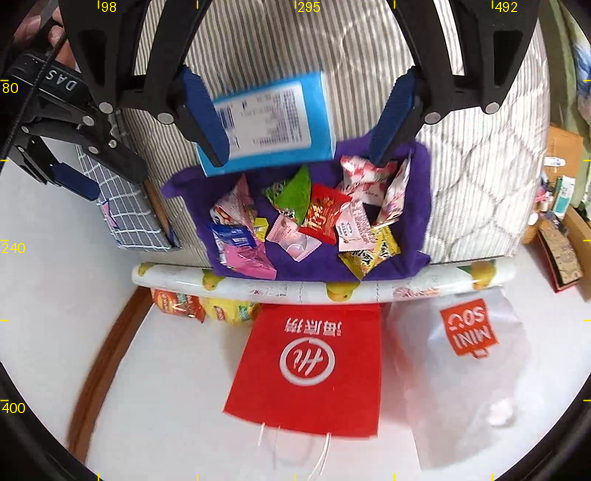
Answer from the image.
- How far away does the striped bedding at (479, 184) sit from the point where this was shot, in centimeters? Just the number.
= 24.4
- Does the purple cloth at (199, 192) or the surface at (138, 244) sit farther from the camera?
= surface at (138, 244)
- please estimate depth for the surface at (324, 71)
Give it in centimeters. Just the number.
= 21.3
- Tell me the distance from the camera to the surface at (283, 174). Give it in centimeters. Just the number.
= 29.7
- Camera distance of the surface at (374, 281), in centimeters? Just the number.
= 33.2
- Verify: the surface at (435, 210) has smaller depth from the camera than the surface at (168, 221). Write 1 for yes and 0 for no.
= 1
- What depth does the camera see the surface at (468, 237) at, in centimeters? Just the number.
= 29.6
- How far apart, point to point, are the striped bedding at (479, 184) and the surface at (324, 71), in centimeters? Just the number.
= 25.9
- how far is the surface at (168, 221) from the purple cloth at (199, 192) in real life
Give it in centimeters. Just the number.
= 15.0
